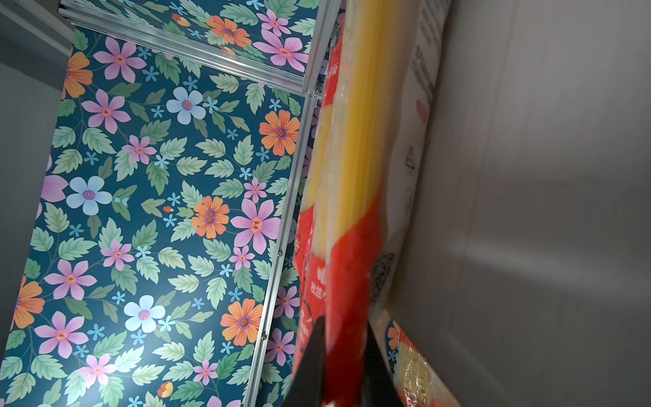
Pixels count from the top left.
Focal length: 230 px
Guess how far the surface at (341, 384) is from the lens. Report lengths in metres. It's about 0.067 metres away.
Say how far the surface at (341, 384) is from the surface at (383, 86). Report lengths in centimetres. That's roughly 8.2 centimetres.
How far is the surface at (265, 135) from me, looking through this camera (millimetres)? It's 627 millimetres away.
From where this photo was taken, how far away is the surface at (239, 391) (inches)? Approximately 24.4 inches.
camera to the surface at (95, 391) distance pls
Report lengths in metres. It's about 0.540 metres away.
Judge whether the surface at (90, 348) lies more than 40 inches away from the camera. Nope
